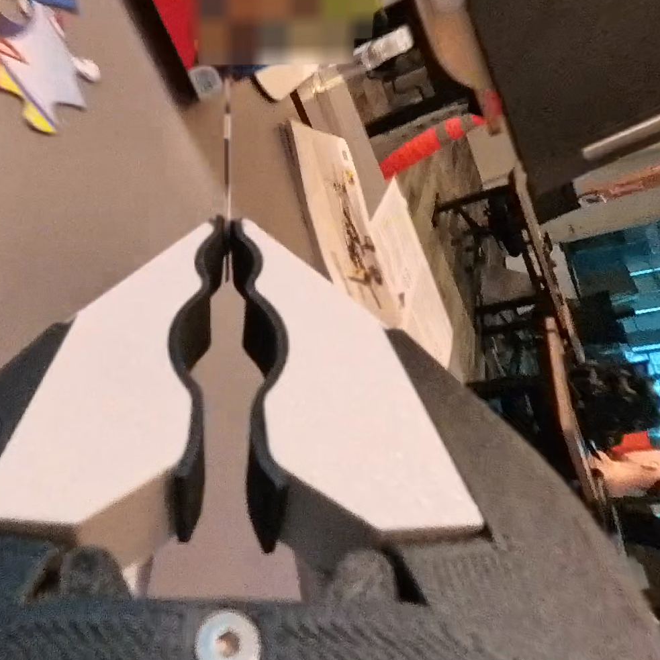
Query: How far back from the lens is point <141, 3>, in cm?
Result: 25.6
Query: So how far away from us is point <189, 167> in this picture, in cm?
Result: 26.7
Query: Okay, how far behind point <48, 528> does point <351, 395> sit, in cm?
Result: 2.3
Query: Is the separation between point <618, 374> and the camera under 120 centimetres?
Result: no
Query: distance from camera to point <43, 273>, in cm?
Result: 17.3
Query: How far away from the viewer does point <104, 41> sit, in cm?
Result: 22.4
Query: Find the real distance, not the image one, between point <351, 395> and point <141, 3>. [cm]
Result: 27.1
Query: how far away is point <104, 41> from point <48, 528>
[cm]
Result: 23.8
